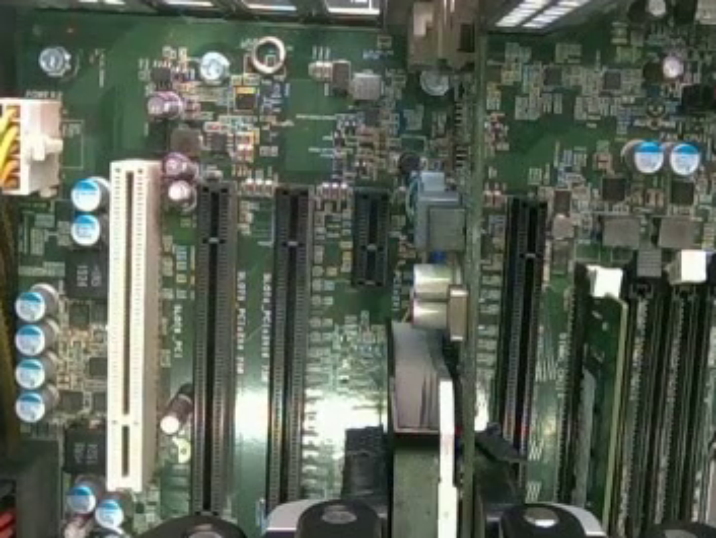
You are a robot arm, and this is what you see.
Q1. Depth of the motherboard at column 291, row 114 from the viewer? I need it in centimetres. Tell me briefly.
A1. I'd say 21.0 centimetres.

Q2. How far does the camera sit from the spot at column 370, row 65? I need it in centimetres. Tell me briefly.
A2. Its depth is about 20.7 centimetres.

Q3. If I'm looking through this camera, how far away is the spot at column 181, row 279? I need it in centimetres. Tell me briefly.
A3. Maybe 21.7 centimetres.

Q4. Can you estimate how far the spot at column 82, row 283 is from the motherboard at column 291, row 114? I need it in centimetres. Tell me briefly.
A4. Approximately 7.1 centimetres.

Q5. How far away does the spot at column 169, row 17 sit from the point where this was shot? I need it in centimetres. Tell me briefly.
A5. It's 20.6 centimetres away.

